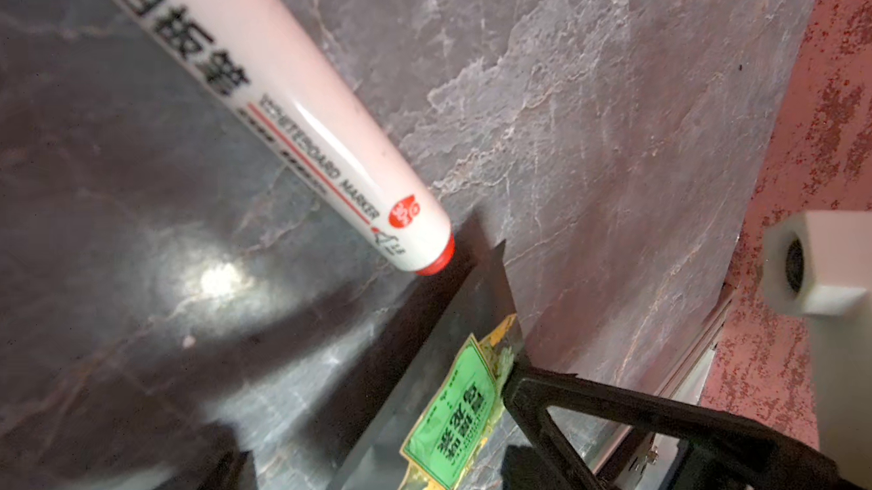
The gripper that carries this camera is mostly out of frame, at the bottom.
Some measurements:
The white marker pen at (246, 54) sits 0.082 m from the gripper's fingertips.
